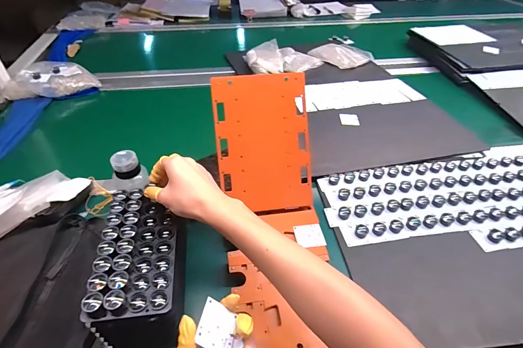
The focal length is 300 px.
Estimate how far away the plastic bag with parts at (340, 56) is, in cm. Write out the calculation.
Edges: (311, 50), (366, 63)
True span ≈ 20.5 cm
Span in the image = sqrt((366 - 311)^2 + (63 - 50)^2) = 57 px
Distance = focal length * true span / span in the image = 300 * 20.5 / 57 = 107.9 cm
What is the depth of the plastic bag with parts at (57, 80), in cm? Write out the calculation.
Edges: (2, 89), (101, 83)
True span ≈ 30.1 cm
Span in the image = sqrt((101 - 2)^2 + (89 - 83)^2) = 99 px
Distance = focal length * true span / span in the image = 300 * 30.1 / 99 = 91.2 cm
